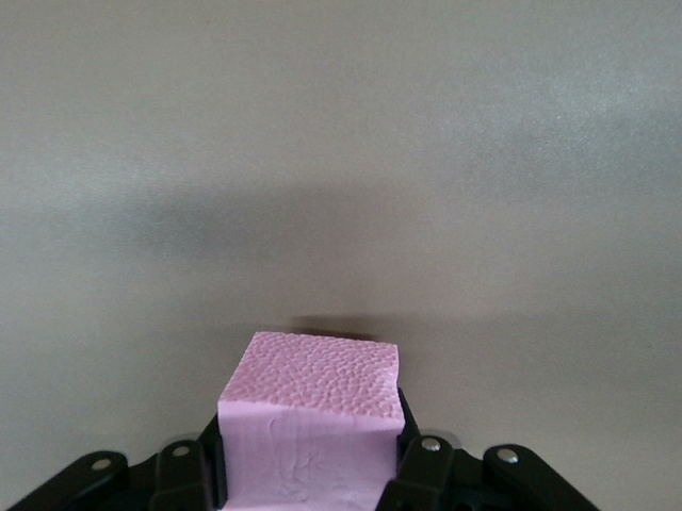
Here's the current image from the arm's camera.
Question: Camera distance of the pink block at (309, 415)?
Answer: 128 mm.

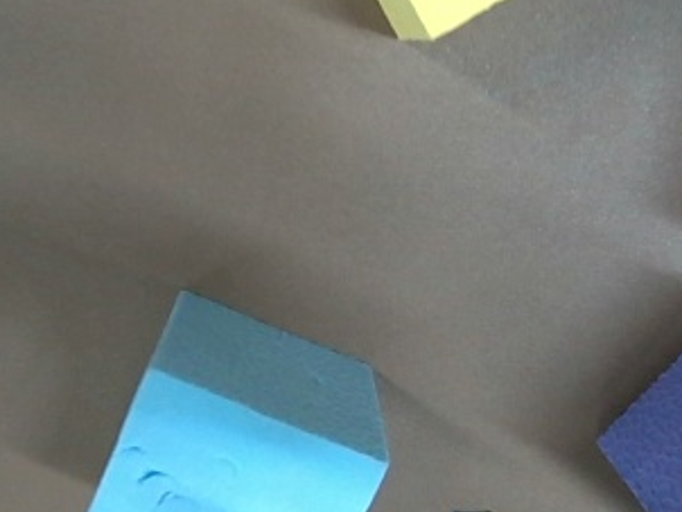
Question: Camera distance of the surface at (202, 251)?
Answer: 246 mm.

